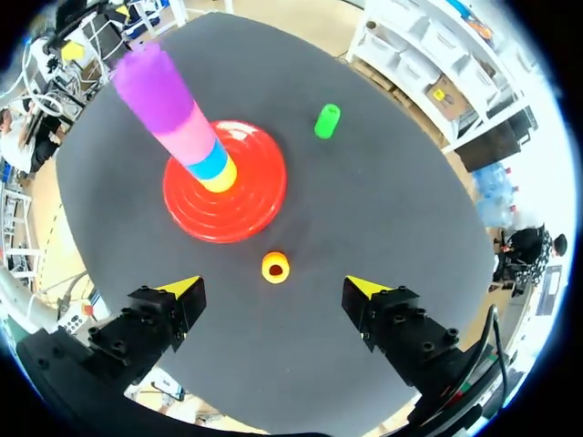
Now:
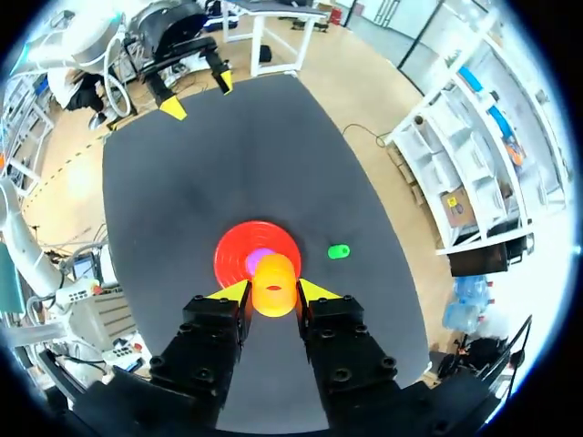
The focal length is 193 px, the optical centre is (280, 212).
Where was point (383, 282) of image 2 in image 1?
[409, 155]
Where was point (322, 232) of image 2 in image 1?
[297, 110]
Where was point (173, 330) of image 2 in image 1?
hidden
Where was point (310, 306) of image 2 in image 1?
on the gripper
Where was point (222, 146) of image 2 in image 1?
hidden
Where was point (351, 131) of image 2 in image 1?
hidden
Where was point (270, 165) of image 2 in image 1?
[207, 75]
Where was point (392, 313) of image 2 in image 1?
[437, 197]
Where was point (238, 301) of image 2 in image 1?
on the gripper
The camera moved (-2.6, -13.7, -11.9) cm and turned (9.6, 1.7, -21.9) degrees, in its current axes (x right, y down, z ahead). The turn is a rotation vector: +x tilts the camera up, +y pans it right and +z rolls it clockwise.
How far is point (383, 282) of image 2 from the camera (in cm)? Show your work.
Same point in image 1: (409, 155)
Lens distortion: too large to triangulate
Depth ≈ 40.4 cm
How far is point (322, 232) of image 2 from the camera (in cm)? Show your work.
Same point in image 1: (297, 110)
Lens distortion: too large to triangulate
Depth ≈ 41.4 cm
